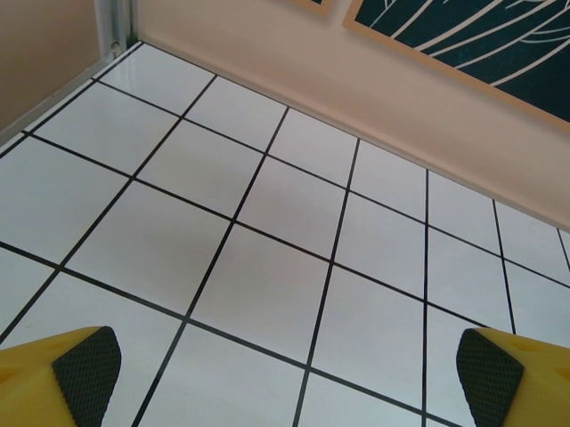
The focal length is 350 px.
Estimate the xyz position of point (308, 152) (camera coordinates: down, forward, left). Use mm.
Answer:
(-74, 412, -29)

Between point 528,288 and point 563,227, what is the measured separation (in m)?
0.159

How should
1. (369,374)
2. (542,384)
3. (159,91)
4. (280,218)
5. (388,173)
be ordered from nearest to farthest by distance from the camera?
1. (542,384)
2. (369,374)
3. (280,218)
4. (159,91)
5. (388,173)

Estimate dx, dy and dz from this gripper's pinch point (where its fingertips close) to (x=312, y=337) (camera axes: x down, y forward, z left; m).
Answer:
(0.064, 0.190, -0.022)

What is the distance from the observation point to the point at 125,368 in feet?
0.763

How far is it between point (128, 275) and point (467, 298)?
0.320 metres

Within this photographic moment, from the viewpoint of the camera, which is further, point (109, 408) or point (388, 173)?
point (388, 173)

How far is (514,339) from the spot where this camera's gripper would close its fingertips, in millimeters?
54

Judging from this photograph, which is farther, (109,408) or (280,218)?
(280,218)

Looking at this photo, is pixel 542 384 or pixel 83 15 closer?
pixel 542 384

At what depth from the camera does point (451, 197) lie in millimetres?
444

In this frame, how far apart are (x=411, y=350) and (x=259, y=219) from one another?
0.179 meters

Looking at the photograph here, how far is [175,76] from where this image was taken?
16.55 inches

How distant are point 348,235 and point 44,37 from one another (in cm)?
36.4

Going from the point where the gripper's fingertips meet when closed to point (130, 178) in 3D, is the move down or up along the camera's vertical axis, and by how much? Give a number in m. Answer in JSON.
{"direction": "up", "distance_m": 0.068}

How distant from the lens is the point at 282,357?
0.268 m

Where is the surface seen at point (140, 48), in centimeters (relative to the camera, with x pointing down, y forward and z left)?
(-20.7, 43.2, 17.7)

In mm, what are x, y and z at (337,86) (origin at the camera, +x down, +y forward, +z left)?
(-166, 452, -70)

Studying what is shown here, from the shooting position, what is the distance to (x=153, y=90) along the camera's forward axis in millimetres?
396

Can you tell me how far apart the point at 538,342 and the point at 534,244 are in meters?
0.444

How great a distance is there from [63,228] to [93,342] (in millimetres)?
230

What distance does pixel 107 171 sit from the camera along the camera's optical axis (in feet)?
1.041

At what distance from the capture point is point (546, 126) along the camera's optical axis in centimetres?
41.6

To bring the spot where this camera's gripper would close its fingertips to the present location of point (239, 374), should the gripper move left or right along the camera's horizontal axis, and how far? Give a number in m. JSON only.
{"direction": "left", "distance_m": 0.033}

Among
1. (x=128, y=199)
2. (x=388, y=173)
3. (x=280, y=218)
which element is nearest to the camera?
(x=128, y=199)

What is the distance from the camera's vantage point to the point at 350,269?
334mm

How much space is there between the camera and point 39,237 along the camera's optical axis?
0.870 feet
